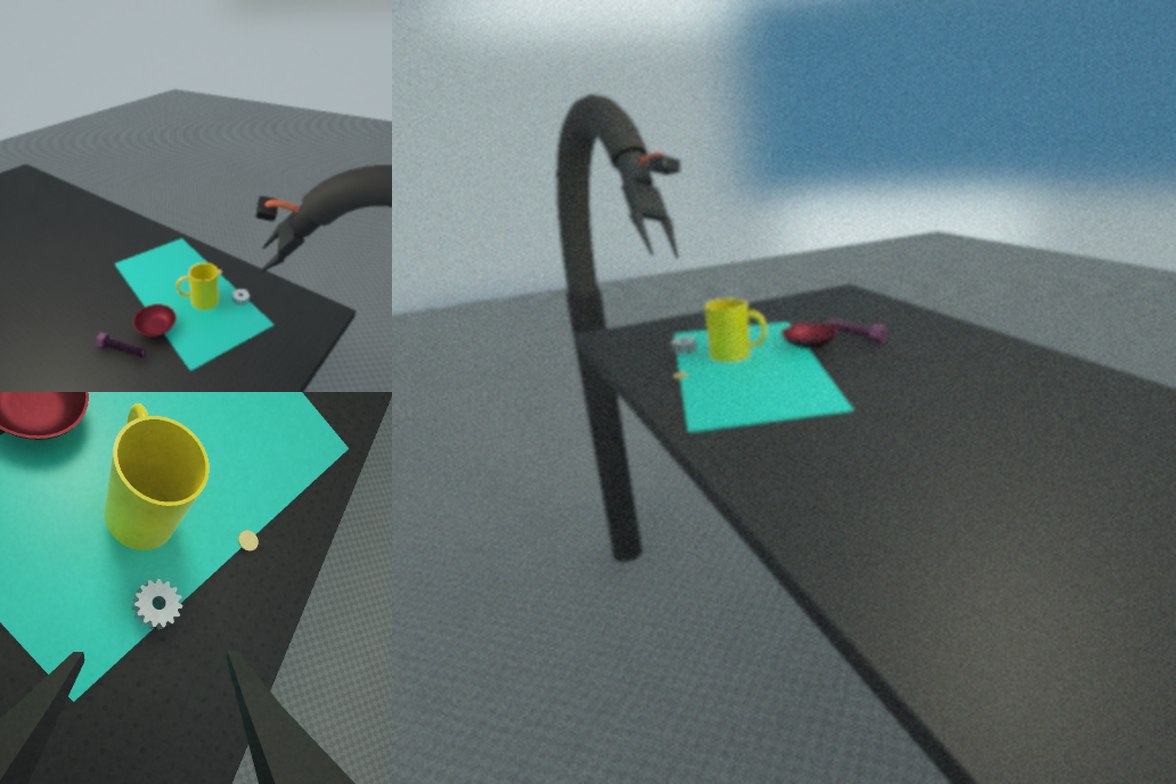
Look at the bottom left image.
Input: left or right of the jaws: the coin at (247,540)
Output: right
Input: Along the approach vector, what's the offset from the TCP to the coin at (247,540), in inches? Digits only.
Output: 10
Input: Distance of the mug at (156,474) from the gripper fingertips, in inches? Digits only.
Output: 9
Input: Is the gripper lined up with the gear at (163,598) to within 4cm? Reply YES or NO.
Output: YES
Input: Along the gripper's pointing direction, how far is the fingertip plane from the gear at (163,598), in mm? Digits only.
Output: 167
